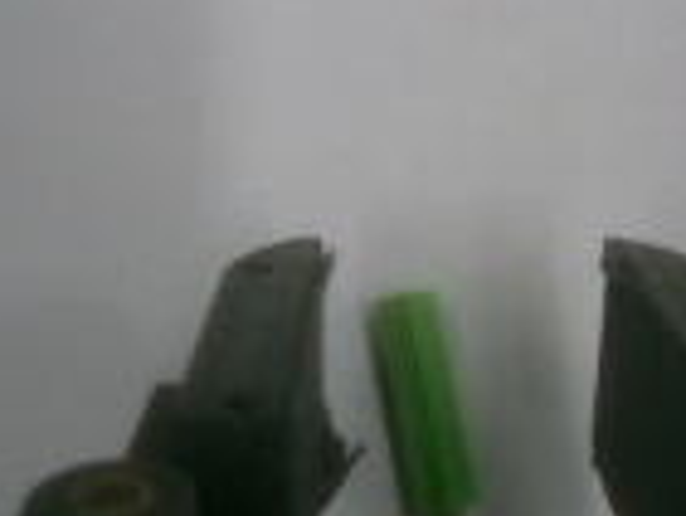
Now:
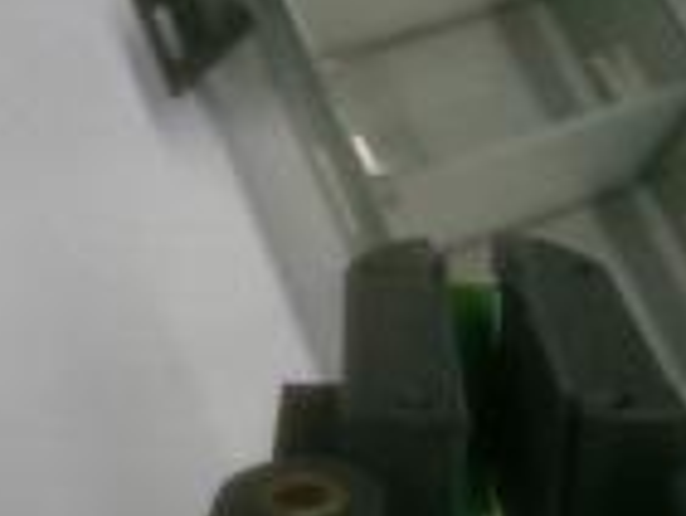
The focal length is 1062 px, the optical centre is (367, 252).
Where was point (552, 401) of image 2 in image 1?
on the gripper
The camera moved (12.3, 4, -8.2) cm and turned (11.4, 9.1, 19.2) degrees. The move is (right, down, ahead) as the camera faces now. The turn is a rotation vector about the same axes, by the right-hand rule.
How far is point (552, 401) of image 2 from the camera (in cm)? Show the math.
Same point in image 1: it moves with the camera, so can't triangulate
Depth by eye ≈ 7.7 cm
